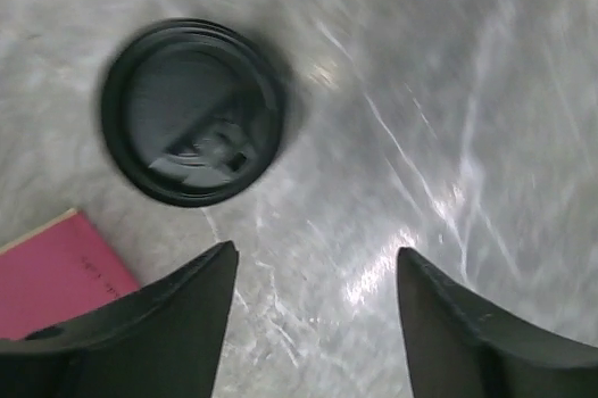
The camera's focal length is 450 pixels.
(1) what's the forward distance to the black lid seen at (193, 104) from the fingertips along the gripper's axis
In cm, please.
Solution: approximately 10.5 centimeters
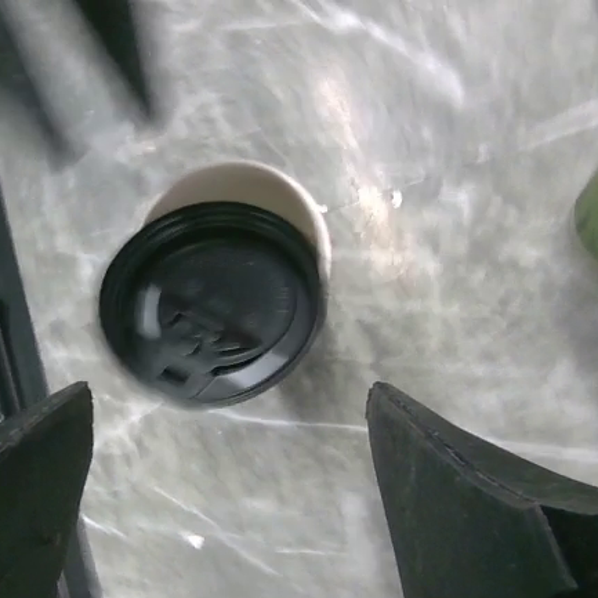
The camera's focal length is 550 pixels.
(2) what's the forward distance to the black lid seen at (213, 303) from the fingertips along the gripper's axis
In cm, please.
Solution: approximately 7.1 centimeters
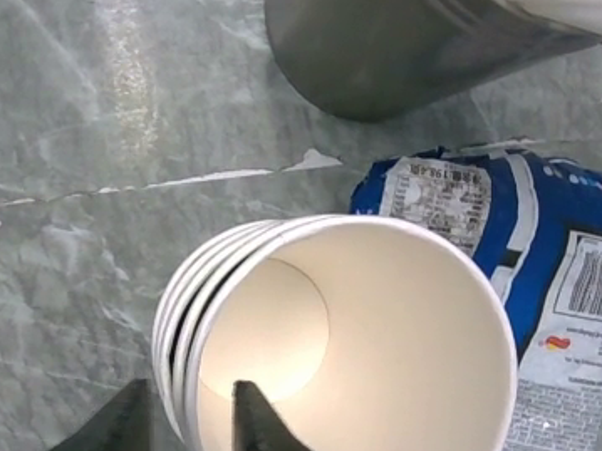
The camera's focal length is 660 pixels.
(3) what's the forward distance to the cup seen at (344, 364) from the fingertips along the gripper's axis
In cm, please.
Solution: approximately 6.6 centimeters
